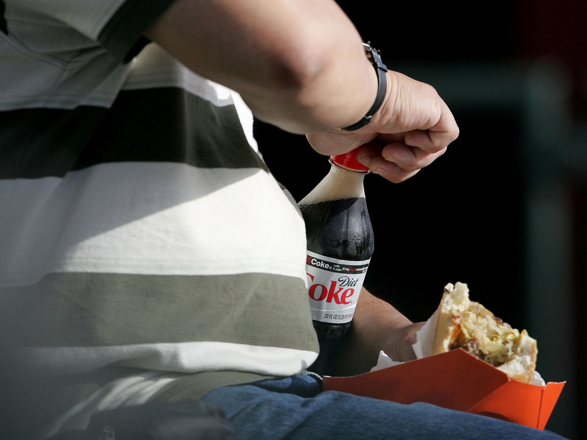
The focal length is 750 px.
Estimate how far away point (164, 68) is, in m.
0.525
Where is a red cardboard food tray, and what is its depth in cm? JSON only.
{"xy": [457, 387], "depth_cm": 53.0}
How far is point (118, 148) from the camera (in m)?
0.505
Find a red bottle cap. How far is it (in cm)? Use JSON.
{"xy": [350, 160], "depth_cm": 64.4}
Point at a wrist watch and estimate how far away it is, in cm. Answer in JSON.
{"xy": [380, 87], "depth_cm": 52.7}
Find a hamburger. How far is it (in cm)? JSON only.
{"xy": [482, 335], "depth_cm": 57.0}
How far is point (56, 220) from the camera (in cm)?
49.0
